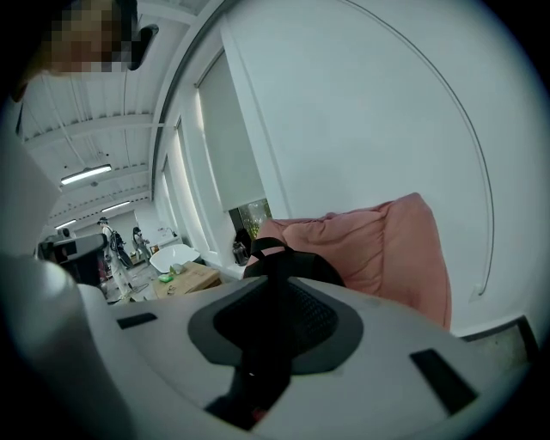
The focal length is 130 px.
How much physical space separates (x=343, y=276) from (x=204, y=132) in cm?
167.0

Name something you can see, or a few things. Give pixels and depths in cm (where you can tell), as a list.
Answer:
- backpack (317, 267)
- pink seat (387, 250): 30.2 cm

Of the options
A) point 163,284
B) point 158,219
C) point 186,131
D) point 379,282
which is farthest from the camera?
point 158,219

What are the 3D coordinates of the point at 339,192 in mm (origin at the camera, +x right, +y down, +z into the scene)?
(223, -87, 433)

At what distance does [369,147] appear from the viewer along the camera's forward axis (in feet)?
1.094

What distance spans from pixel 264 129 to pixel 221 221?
986mm

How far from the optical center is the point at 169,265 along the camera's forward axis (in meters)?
1.404

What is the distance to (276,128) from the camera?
49.9cm

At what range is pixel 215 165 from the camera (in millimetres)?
1163

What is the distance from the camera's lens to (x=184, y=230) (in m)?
2.804

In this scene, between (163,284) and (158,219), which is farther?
(158,219)

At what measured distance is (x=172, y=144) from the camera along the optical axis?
5.538ft

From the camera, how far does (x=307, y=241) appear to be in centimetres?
45.8

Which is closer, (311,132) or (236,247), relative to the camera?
(311,132)

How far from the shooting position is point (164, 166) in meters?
2.669

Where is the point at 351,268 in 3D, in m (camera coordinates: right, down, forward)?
(0.235, 0.166, 0.366)

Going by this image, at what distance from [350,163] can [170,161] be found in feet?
8.367

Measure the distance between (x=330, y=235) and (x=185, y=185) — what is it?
2274 mm
